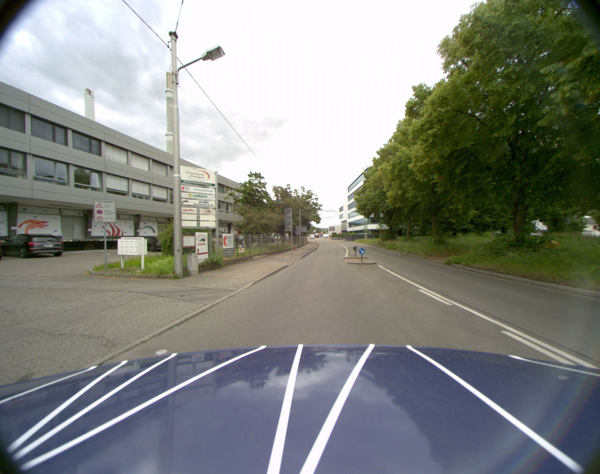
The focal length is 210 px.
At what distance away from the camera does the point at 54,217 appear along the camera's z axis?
19683mm

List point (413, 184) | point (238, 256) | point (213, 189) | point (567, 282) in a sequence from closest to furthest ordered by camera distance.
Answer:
point (567, 282)
point (213, 189)
point (238, 256)
point (413, 184)

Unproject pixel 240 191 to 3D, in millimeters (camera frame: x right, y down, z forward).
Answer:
(-6610, -5197, 22912)

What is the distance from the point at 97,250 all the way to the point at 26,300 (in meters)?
21.4

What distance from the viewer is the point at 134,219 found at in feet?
87.1

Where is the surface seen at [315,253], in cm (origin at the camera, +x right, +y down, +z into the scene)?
(181, 180, 2705)

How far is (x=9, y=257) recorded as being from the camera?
600 inches

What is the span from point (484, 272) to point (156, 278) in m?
14.4

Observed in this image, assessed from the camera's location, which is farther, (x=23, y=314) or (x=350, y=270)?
(x=350, y=270)

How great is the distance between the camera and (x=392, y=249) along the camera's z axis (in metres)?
26.5

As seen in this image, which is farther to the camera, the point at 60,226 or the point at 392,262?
the point at 60,226

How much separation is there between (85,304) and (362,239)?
51.0 m

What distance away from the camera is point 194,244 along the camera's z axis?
30.4 ft

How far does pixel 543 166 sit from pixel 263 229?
1784cm

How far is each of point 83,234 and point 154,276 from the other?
22121 millimetres

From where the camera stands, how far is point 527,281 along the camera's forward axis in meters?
7.99

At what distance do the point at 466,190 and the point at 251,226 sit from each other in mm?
15964

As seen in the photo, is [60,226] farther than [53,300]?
Yes

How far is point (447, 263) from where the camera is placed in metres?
13.3

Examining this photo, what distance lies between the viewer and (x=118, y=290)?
22.0 ft

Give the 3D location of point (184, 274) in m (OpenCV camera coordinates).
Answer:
(-4.57, 1.39, 8.25)

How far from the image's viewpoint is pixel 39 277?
28.7 ft

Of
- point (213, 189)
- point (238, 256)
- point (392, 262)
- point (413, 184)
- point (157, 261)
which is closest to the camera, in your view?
point (157, 261)
